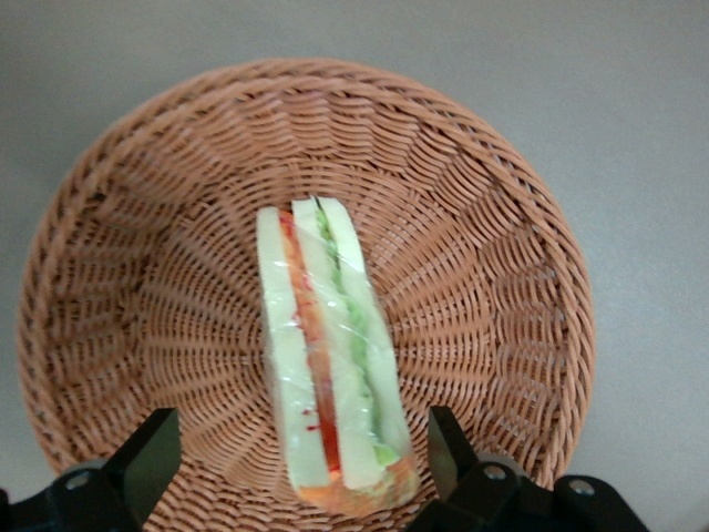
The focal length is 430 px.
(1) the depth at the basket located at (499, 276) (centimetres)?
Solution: 24.4 centimetres
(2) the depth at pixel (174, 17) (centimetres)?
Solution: 24.5 centimetres
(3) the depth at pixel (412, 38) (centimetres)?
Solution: 24.3 centimetres
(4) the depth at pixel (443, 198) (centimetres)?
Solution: 24.3 centimetres
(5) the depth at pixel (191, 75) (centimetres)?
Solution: 24.9 centimetres
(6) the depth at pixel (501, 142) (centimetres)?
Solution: 20.0 centimetres
